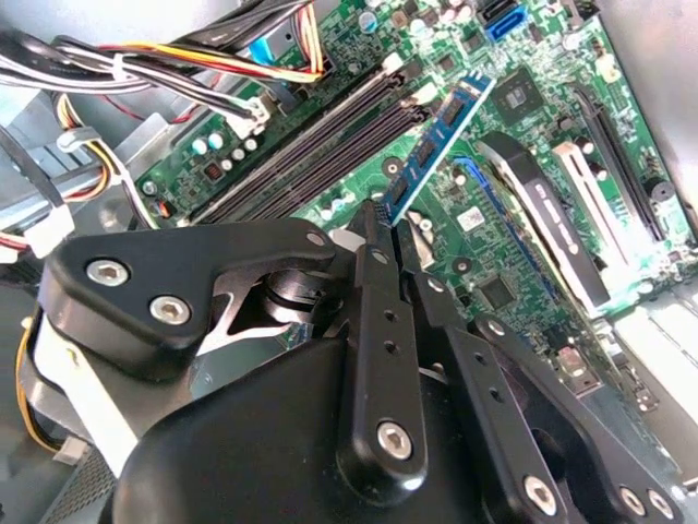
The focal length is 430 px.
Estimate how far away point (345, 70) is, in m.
0.216
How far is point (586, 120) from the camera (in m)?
0.219
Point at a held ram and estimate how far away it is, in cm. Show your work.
Location: (443, 135)
Edges: (387, 213), (482, 74)
Size in the image = sqrt((482 - 387)^2 + (213 - 74)^2) = 168 px
Physical size ≈ 5.9 cm
Depth = focal length * physical size / size in the image = 430 * 5.9 / 168 = 15.1 cm
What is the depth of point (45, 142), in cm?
21.0
